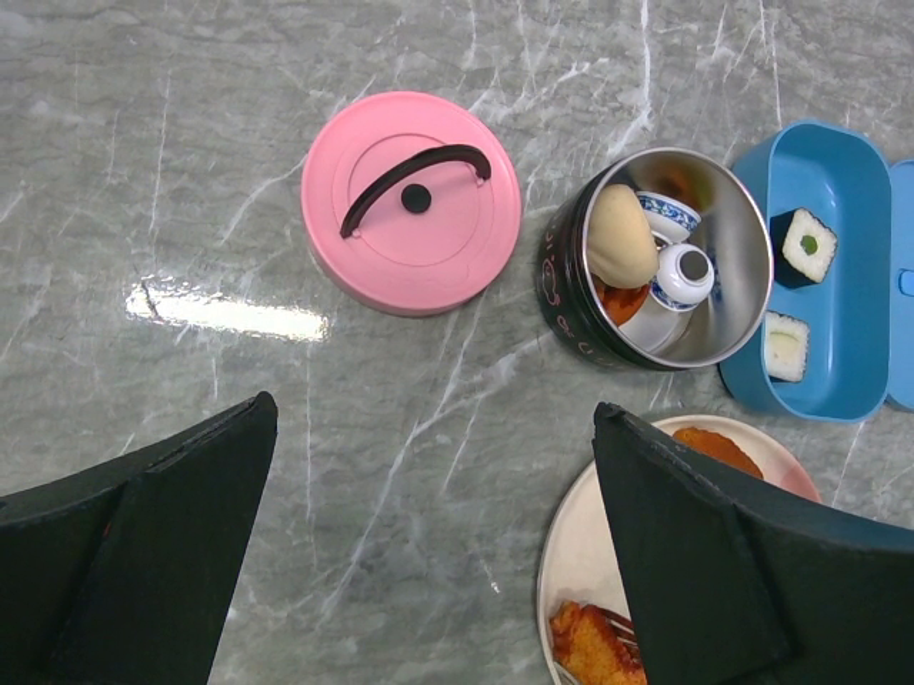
> What depth would a depth sensor at the camera report for the pink lid in millimeters? Answer in a sentence.
I'd say 311 mm.
> Not the length, the width: how wide is the pink lid in millimeters? Tell me briefly.
Probably around 120 mm.
